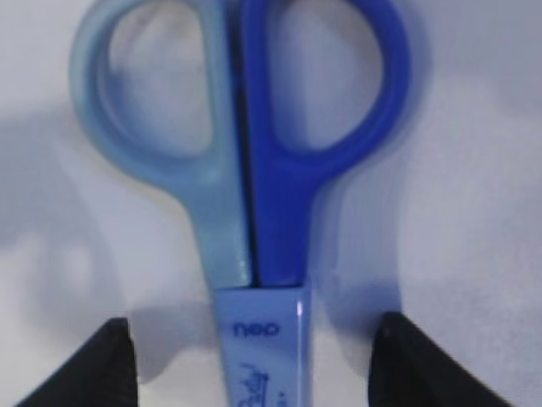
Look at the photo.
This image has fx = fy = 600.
Input: What distance separates the point at (319, 295) from the camera?
A. 16.4 centimetres
B. 11.6 centimetres
Output: B
Input: Distance to the point at (117, 317) exceeds distance to the point at (121, 78) by how much?
A. 2.1 centimetres
B. 3.5 centimetres
Output: A
Input: Tell me the distance between the camera and the point at (0, 96).
A. 10.3 centimetres
B. 21.4 centimetres
Output: A
Input: does the point at (286, 296) sit further than 24 centimetres away from the lens
A. No
B. Yes
Output: A
